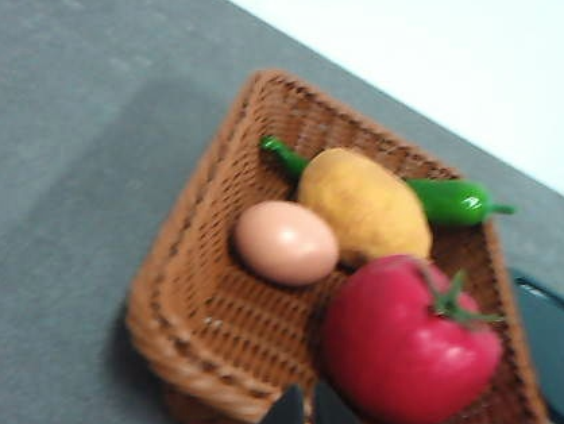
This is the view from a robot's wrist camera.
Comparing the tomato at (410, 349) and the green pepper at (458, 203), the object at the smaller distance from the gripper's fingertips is the tomato.
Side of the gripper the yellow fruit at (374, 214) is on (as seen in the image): right
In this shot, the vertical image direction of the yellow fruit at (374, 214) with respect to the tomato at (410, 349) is up.
